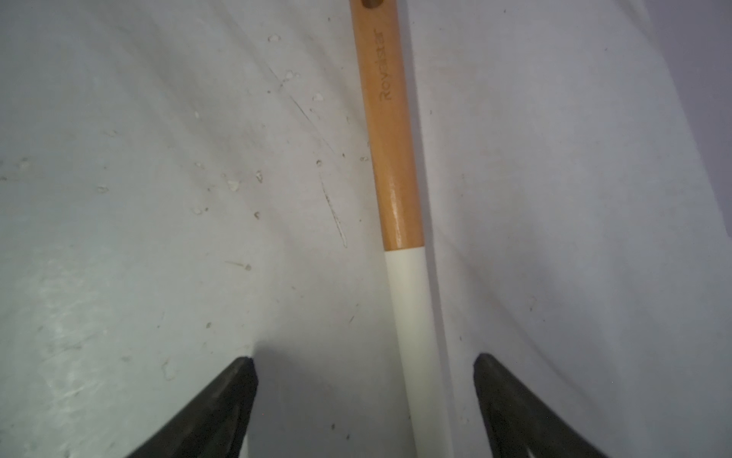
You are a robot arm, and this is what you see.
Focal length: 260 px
Where do I need to move, side to side and up and down, to be pointing at the wooden handle @ (x=392, y=167)? Use a full sentence.
Answer:
Getting the TCP in line with the wooden handle @ (x=392, y=167) takes 1.2 centimetres right and 5.9 centimetres up.
Moving forward 1.8 centimetres along where it's aimed, does the hand stay short of the wooden handle @ (x=392, y=167)?
Answer:
yes
